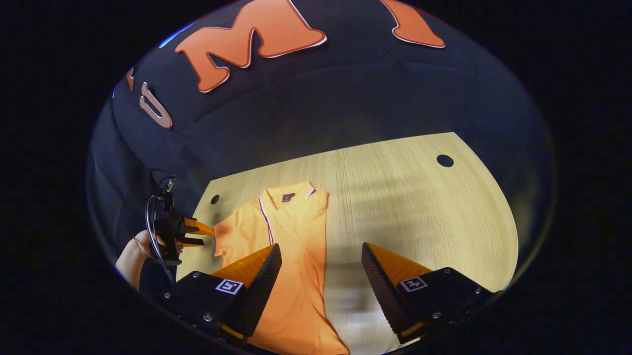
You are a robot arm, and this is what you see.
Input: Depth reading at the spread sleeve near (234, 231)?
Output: approx. 41.1 cm
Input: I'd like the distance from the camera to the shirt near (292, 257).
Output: approx. 30.6 cm
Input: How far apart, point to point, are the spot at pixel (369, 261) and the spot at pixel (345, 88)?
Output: approx. 40.1 cm
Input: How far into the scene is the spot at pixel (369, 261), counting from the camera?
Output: approx. 11.6 cm
